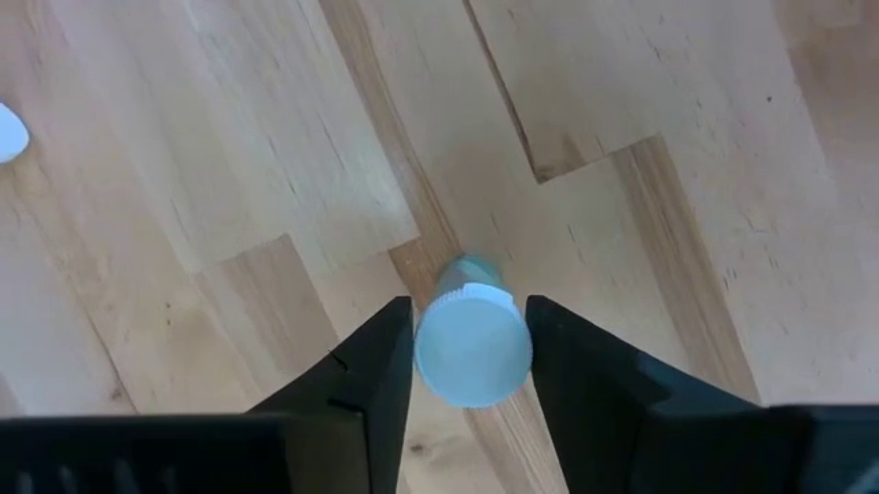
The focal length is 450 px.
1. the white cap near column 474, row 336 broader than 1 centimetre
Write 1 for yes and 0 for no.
1
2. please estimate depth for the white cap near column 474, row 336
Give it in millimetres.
About 99 millimetres.
